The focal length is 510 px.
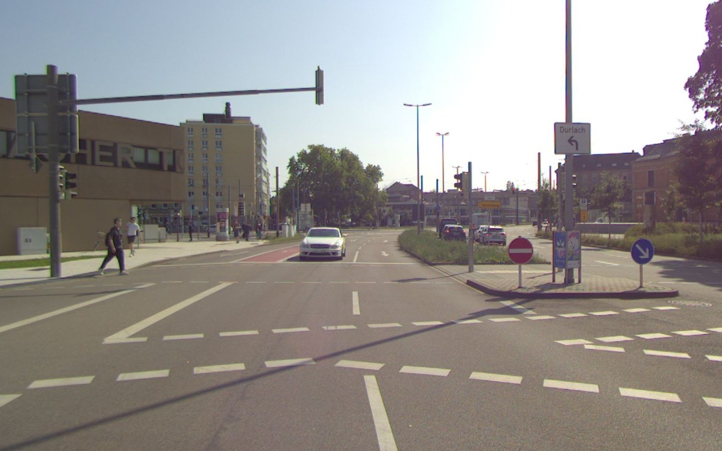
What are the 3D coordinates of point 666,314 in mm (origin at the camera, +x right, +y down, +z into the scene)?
(5224, 1458, 8387)

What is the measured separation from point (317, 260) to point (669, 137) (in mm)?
20022

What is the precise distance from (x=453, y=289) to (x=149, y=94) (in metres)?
11.2

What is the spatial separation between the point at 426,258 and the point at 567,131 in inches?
366

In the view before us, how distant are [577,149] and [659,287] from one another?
144 inches

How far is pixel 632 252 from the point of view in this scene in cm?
1153

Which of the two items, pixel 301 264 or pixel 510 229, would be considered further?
pixel 301 264

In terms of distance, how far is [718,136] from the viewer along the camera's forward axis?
30.4 meters

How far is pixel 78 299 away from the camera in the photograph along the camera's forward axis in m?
10.0

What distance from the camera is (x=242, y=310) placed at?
28.3 feet

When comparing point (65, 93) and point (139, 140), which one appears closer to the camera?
point (65, 93)

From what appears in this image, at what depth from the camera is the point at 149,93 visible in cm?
1629

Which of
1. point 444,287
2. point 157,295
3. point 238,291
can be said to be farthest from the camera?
point 444,287

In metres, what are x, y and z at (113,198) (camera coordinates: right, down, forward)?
(-14.29, -1.53, 30.94)

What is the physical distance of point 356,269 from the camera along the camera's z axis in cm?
1603

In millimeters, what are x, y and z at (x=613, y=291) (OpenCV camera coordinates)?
(5592, 1395, 10915)

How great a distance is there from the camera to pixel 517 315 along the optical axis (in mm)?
8315

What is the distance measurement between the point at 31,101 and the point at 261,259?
28.7ft

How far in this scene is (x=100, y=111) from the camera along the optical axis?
30.3 metres

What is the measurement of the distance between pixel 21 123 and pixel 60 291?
7.99 m

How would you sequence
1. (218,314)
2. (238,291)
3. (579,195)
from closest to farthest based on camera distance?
(218,314) < (238,291) < (579,195)

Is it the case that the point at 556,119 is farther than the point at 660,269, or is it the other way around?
the point at 660,269

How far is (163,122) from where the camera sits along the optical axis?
33289 mm
